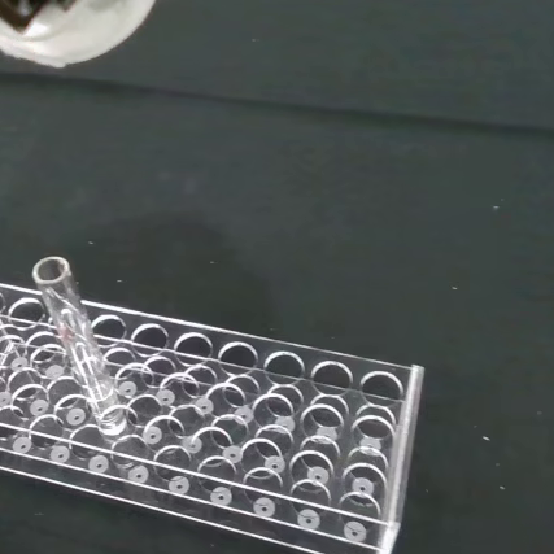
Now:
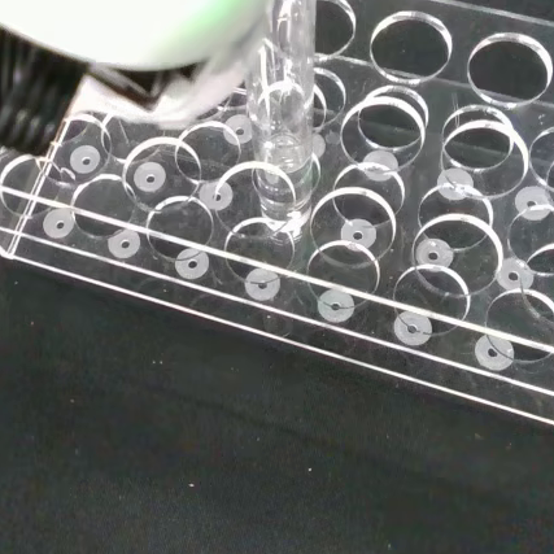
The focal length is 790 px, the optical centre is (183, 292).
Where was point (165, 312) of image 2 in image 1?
[44, 484]
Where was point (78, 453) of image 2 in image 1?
out of view
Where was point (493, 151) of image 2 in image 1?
[225, 387]
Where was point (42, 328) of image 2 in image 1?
out of view
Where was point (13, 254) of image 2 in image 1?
out of view
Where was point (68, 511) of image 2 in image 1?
out of view
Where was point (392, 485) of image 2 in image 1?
out of view
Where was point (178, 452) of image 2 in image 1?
out of view
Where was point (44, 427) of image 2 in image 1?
out of view
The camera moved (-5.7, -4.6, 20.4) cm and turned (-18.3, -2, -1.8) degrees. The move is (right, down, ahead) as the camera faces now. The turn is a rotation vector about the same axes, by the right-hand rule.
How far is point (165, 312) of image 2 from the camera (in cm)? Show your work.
Same point in image 1: (44, 484)
Lens distortion: small
Without the rotation = (44, 484) rotated by (18.3, 2, 1.8) degrees = (74, 224)
Parallax in x = 74 - 165 = -91 px
Pixels from centre = 74 - 183 = -109 px
Depth = (focal length × move right - pixels from centre × move ahead) / parallax = (790 × (-5.7) - (-109) × 20.4) / (-91) = (-4503 - (-2223.6)) / (-91) = -2279.4 / (-91) = 25.0 cm
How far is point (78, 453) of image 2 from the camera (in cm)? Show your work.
Same point in image 1: out of view, so can't triangulate
Estimated depth ≈ 24.6 cm
